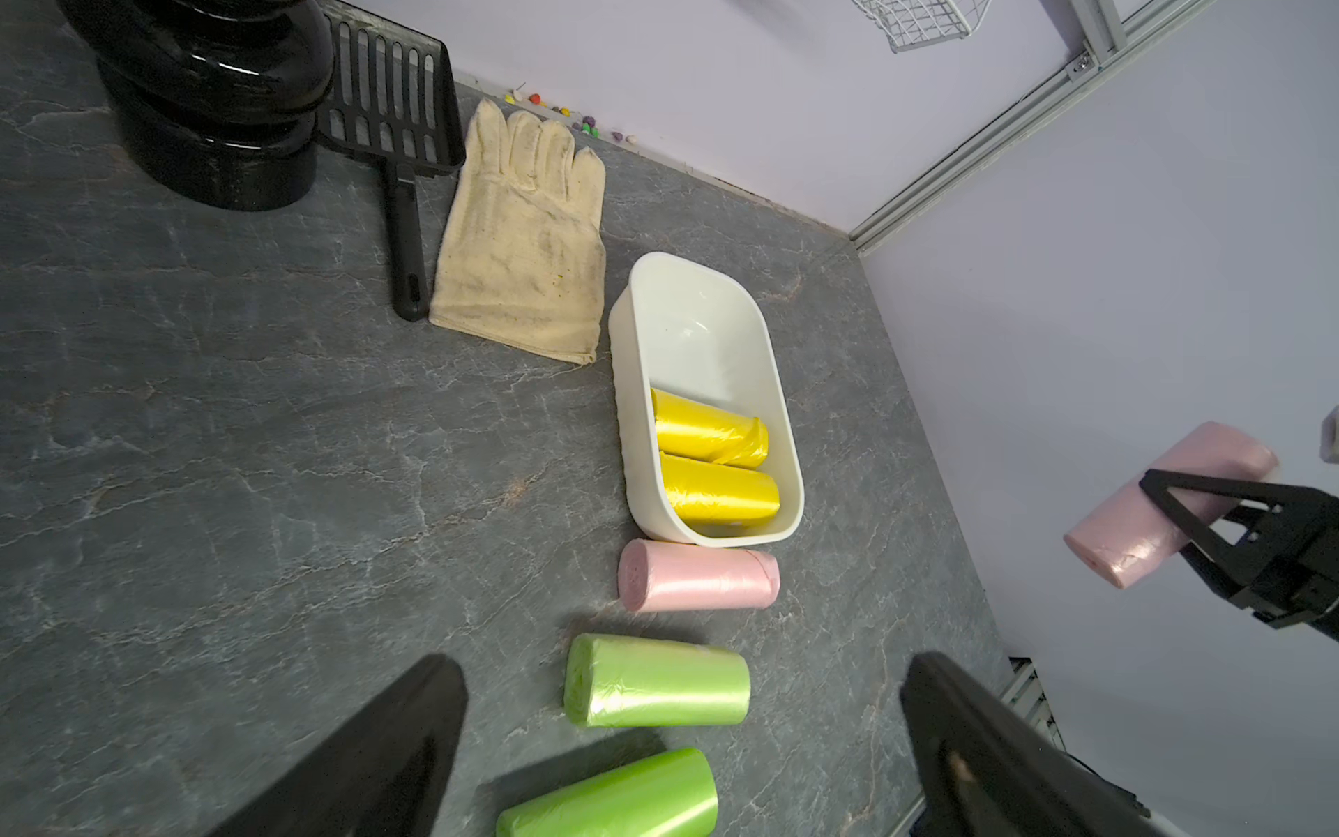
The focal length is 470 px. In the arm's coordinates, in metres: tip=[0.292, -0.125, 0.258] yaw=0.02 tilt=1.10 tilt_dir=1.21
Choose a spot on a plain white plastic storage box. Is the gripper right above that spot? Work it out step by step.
Plain white plastic storage box: pixel (690, 344)
Spot straight below the gripper: (420, 688)
Offset right in the picture ~ 0.190 m
Offset up in the picture ~ 0.300 m
Picture right, in the arm's axes = (cos(yaw), sin(yaw)) = (cos(0.02), sin(0.02)) = (1.000, 0.020)
Picture up, in the arm's axes = (-sin(yaw), cos(yaw)) = (-0.020, 1.000)
Move = offset right * picture right + offset up * picture up = 0.190 * (1.000, 0.020) + 0.300 * (-0.020, 1.000) = (0.184, 0.304) m
New position = tip + move = (0.292, -0.125) + (0.184, 0.304) = (0.476, 0.179) m
Length of the move = sqrt(0.184**2 + 0.304**2) = 0.355 m
Lined up (within 0.02 m)? 0.355 >= 0.02, so no
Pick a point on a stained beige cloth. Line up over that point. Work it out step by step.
Stained beige cloth: pixel (518, 291)
Spot straight below the gripper: (420, 688)
Offset right in the picture ~ 0.007 m
Offset up in the picture ~ 0.269 m
Picture right, in the arm's axes = (cos(yaw), sin(yaw)) = (cos(0.02), sin(0.02)) = (1.000, 0.020)
Picture up, in the arm's axes = (-sin(yaw), cos(yaw)) = (-0.020, 1.000)
Move = offset right * picture right + offset up * picture up = 0.007 * (1.000, 0.020) + 0.269 * (-0.020, 1.000) = (0.002, 0.269) m
New position = tip + move = (0.292, -0.125) + (0.002, 0.269) = (0.294, 0.144) m
Length of the move = sqrt(0.002**2 + 0.269**2) = 0.269 m
Lined up to begin with (within 0.02 m)? 0.269 >= 0.02, so no
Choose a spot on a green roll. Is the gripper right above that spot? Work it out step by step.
Green roll: pixel (634, 681)
Spot straight below the gripper: (420, 688)
Offset right in the picture ~ 0.116 m
Offset up in the picture ~ 0.003 m
Picture right, in the arm's axes = (cos(yaw), sin(yaw)) = (cos(0.02), sin(0.02)) = (1.000, 0.020)
Picture up, in the arm's axes = (-sin(yaw), cos(yaw)) = (-0.020, 1.000)
Move = offset right * picture right + offset up * picture up = 0.116 * (1.000, 0.020) + 0.003 * (-0.020, 1.000) = (0.116, 0.005) m
New position = tip + move = (0.292, -0.125) + (0.116, 0.005) = (0.408, -0.120) m
Length of the move = sqrt(0.116**2 + 0.005**2) = 0.116 m
Lined up (within 0.02 m)? 0.116 >= 0.02, so no
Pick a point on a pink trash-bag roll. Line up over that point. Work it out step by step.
Pink trash-bag roll: pixel (671, 577)
Spot straight below the gripper: (420, 688)
Offset right in the picture ~ 0.142 m
Offset up in the picture ~ 0.065 m
Picture right, in the arm's axes = (cos(yaw), sin(yaw)) = (cos(0.02), sin(0.02)) = (1.000, 0.020)
Picture up, in the arm's axes = (-sin(yaw), cos(yaw)) = (-0.020, 1.000)
Move = offset right * picture right + offset up * picture up = 0.142 * (1.000, 0.020) + 0.065 * (-0.020, 1.000) = (0.141, 0.068) m
New position = tip + move = (0.292, -0.125) + (0.141, 0.068) = (0.433, -0.057) m
Length of the move = sqrt(0.141**2 + 0.068**2) = 0.157 m
Lined up to begin with (within 0.02 m)? 0.157 >= 0.02, so no
